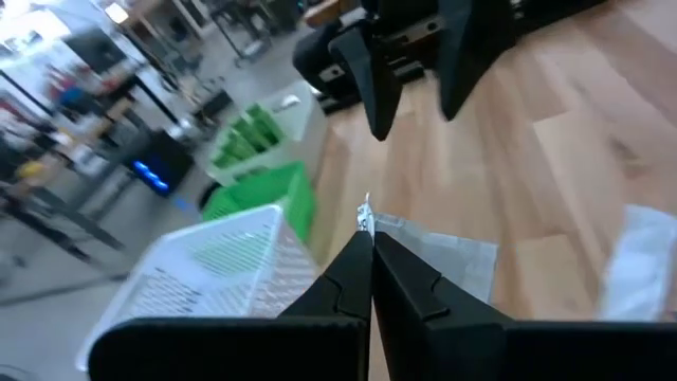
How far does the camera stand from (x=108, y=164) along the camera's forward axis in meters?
3.169

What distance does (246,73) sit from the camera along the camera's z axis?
484.6cm

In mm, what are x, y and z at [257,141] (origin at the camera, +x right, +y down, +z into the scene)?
(-131, -82, 541)

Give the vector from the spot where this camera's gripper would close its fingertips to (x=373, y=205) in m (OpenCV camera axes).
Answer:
(0.028, -0.005, 0.277)

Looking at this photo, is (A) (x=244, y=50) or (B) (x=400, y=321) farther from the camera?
(A) (x=244, y=50)

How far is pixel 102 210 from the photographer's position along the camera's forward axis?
3132mm

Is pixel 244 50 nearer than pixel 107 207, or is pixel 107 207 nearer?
pixel 107 207

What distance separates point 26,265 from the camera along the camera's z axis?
12.362 feet

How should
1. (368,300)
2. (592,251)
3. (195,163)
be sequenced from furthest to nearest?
(195,163)
(592,251)
(368,300)

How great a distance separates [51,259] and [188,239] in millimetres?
4487

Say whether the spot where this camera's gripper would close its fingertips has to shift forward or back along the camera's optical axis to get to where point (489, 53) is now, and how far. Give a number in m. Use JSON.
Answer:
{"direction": "forward", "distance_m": 0.091}

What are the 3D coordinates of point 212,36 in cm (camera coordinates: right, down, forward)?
(-184.1, -225.0, 488.2)

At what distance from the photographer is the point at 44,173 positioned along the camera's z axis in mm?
2730

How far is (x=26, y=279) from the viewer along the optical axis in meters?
3.608

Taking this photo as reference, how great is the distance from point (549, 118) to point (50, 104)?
14.197ft

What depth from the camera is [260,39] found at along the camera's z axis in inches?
204.67

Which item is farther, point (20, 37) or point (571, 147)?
point (20, 37)

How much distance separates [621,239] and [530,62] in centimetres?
28.2

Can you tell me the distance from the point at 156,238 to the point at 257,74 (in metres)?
2.655

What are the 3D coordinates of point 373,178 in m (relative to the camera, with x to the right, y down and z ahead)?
(0.041, -0.018, 0.424)

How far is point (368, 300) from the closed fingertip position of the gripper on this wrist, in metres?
0.044

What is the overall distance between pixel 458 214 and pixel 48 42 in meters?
4.590

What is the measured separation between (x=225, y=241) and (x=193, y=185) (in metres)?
3.133

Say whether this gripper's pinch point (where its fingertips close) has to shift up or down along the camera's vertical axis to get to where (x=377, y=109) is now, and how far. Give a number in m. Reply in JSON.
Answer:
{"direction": "up", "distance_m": 0.068}

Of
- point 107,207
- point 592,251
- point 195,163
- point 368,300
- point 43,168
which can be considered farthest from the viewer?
point 195,163

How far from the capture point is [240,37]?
509.4 cm

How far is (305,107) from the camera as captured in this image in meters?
0.582
